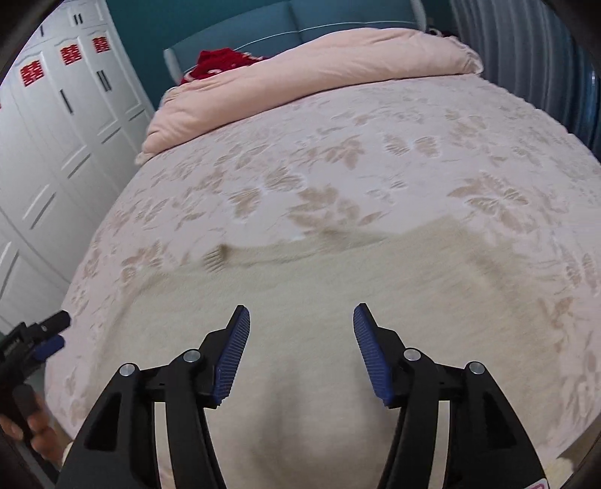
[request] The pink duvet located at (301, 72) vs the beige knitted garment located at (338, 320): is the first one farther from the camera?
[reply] Yes
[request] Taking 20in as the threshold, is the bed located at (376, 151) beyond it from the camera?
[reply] No
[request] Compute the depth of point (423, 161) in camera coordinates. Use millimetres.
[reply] 335mm
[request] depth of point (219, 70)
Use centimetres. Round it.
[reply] 89cm
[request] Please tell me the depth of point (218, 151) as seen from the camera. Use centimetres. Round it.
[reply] 58cm
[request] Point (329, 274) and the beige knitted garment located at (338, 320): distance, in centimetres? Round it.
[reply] 5cm
